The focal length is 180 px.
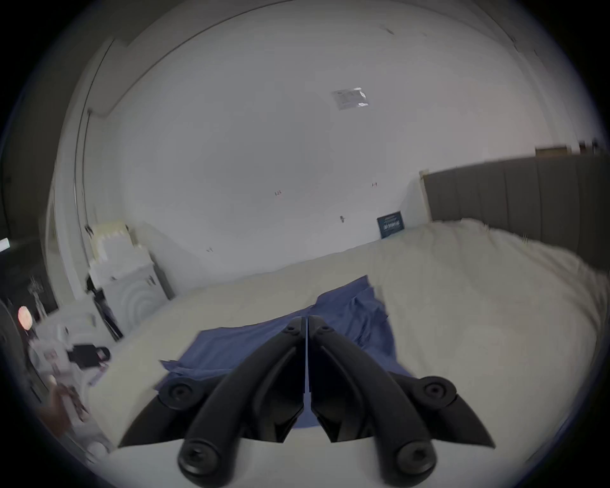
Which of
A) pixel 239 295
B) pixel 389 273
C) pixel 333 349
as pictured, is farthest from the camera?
pixel 239 295

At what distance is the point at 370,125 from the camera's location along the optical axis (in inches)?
39.05

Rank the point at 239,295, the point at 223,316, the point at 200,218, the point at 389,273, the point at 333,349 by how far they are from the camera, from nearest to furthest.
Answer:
the point at 333,349 → the point at 389,273 → the point at 223,316 → the point at 239,295 → the point at 200,218

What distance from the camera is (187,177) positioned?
1142mm

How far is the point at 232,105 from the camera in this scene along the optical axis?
100.5 centimetres

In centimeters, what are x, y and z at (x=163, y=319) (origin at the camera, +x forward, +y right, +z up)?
(79.1, -83.4, -44.3)

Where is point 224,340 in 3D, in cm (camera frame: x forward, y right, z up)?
(49.5, -26.1, -31.2)

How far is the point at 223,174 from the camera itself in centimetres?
112.4

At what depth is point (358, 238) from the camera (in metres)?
1.16

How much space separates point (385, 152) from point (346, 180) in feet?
1.12

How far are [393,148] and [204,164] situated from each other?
133.9 centimetres

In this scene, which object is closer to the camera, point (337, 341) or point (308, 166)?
point (337, 341)

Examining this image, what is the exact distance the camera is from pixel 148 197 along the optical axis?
1.20m

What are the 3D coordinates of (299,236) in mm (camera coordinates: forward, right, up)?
(1179, -38, 48)

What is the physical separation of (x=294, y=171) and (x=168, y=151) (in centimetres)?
111.9

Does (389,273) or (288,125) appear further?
(288,125)

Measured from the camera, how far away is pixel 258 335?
1.600 ft

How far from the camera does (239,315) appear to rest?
652 millimetres

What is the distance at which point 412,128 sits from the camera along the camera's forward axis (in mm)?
965

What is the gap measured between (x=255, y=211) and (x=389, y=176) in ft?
3.05

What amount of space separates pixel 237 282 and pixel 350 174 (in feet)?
3.31

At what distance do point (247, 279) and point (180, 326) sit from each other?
1.748 ft

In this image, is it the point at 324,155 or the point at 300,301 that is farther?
the point at 324,155
